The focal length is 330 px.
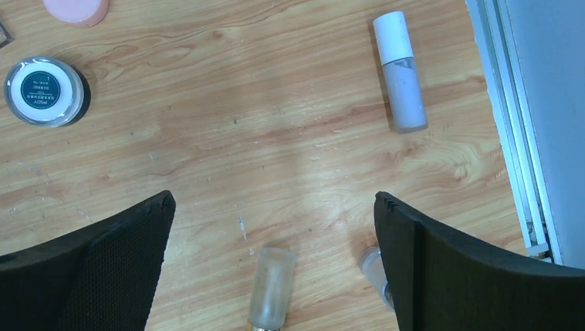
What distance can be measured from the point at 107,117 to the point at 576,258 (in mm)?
538

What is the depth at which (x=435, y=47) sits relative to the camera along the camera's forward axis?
0.35 m

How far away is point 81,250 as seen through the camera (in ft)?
0.27

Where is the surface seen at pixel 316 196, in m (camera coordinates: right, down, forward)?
(0.024, 0.032, 0.347)

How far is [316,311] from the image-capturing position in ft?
1.17

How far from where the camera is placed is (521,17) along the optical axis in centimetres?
36.7

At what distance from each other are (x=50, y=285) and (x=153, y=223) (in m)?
0.06

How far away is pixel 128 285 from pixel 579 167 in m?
0.44

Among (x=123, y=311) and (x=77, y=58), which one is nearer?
(x=123, y=311)

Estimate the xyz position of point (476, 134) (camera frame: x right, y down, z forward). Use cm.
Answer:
(19.8, -3.3, 35.6)

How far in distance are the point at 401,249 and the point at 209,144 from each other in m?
0.26

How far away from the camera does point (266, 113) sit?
0.34 metres

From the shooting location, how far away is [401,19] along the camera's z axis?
314 millimetres

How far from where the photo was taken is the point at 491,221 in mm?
364

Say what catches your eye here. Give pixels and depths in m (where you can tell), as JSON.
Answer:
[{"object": "white-pink tube", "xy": [400, 71], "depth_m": 0.317}, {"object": "clear tube", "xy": [271, 286]}, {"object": "bottle", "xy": [373, 270], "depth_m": 0.328}]

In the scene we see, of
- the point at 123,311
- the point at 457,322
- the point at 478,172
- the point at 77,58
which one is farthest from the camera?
the point at 478,172

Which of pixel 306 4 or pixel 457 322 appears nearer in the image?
pixel 457 322

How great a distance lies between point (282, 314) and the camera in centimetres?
32.1
